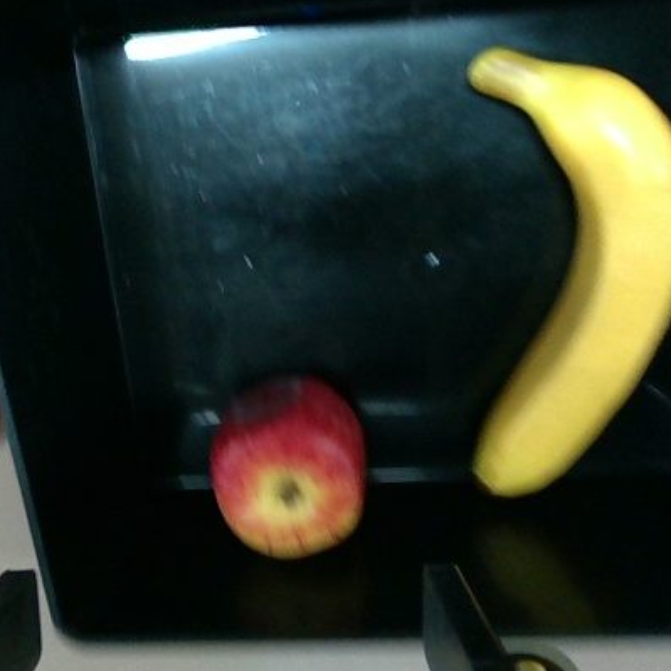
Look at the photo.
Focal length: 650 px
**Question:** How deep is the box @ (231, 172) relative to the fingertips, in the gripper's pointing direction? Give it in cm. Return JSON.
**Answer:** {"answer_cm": 13.2}

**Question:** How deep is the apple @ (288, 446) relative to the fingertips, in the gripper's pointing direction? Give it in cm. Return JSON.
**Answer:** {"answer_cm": 9.8}

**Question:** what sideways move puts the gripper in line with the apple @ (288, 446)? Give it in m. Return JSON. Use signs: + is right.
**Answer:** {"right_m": 0.015}

